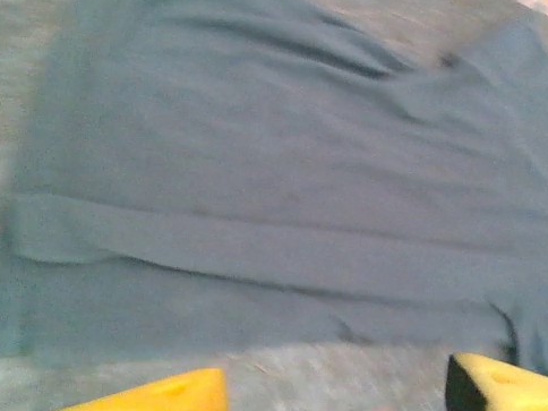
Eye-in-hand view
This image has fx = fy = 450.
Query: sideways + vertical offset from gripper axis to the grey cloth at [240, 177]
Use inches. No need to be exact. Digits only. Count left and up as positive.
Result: [3, -2]
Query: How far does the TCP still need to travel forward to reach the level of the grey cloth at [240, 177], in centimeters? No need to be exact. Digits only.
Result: 25
